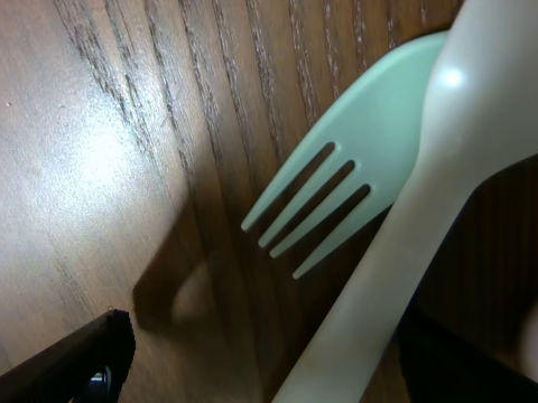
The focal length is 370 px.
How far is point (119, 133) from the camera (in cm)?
8.0
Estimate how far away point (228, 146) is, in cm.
7.9
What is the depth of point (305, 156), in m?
0.077
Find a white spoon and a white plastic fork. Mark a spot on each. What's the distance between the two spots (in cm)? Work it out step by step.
White spoon: pixel (523, 77), depth: about 6.5 cm
White plastic fork: pixel (369, 123), depth: about 7.3 cm
Gap across the image: about 2.6 cm
Depth gap = 7.3 - 6.5 = 0.8 cm
Distance = sqrt(gap across the image^2 + depth gap^2) = sqrt(2.6^2 + 0.8^2) = 2.7 cm
